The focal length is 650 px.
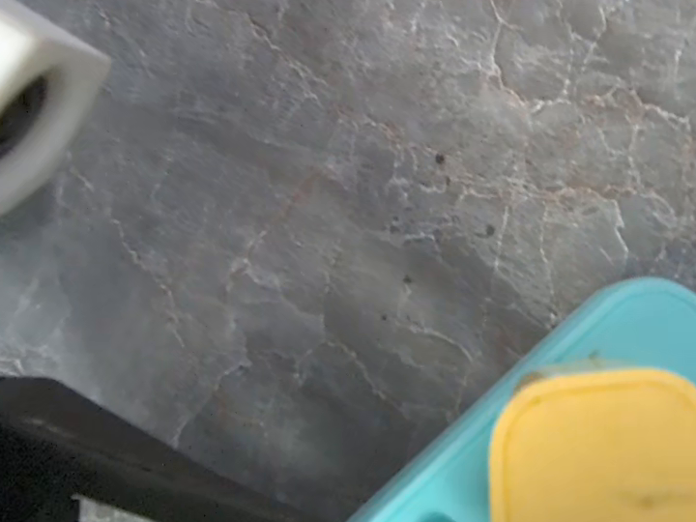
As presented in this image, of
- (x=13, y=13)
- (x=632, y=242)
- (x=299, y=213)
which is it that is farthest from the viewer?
(x=299, y=213)

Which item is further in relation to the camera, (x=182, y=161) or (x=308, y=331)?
(x=182, y=161)

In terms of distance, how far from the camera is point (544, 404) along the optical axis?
0.237ft

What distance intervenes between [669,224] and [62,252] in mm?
177

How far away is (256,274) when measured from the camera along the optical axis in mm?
192

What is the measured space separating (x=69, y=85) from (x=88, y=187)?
0.113 meters

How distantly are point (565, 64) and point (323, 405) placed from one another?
0.334 feet

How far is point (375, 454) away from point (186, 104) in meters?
0.109

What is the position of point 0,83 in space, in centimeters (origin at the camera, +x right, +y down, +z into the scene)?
(-4.3, -2.2, 10.1)

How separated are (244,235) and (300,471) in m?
0.061

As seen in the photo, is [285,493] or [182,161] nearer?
[285,493]

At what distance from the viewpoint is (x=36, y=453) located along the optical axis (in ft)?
0.483

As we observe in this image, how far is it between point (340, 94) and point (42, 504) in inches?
4.16

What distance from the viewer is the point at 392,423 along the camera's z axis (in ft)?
0.552

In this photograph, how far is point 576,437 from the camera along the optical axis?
7.1 centimetres

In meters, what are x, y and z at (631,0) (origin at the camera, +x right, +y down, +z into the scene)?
(0.068, -0.060, 0.143)

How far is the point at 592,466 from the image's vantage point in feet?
0.231

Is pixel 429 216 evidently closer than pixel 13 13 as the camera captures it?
No

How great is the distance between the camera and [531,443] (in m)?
0.072

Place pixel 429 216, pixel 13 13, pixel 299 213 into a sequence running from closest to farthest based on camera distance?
pixel 13 13 < pixel 429 216 < pixel 299 213

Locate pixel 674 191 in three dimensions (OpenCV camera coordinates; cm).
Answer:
(7.5, -1.5, 13.6)

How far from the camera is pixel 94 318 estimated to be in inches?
8.61

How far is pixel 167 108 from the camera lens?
0.213 metres
